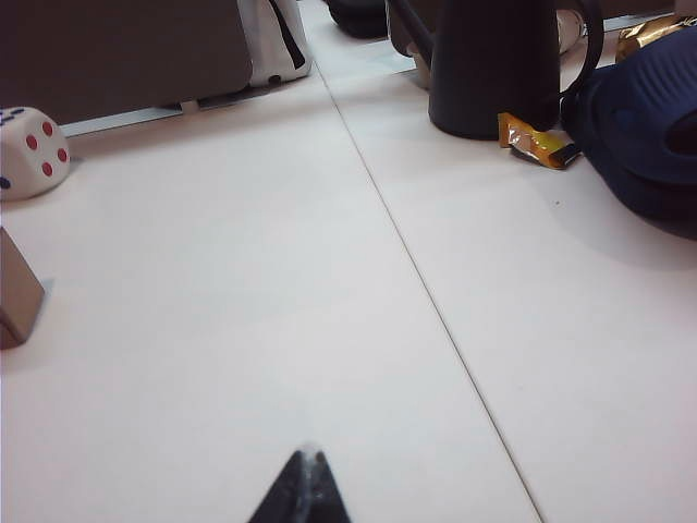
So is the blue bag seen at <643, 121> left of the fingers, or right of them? Right!
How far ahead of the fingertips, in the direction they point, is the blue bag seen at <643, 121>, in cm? Still 30.4 cm.
